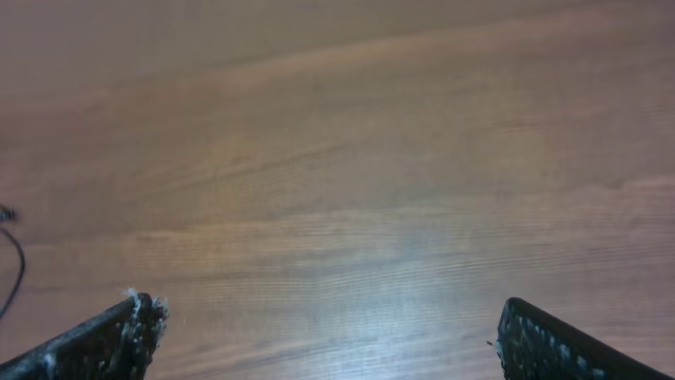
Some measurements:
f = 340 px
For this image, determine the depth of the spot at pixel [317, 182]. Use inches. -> ~20.2 inches
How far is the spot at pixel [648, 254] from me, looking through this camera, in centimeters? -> ~38.2 centimeters
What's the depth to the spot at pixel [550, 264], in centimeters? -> ~39.4 centimeters
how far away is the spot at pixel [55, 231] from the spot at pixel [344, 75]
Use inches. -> ~21.7 inches
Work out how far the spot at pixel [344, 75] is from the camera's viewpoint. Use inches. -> ~24.8 inches
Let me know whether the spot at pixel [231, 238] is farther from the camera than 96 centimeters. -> no
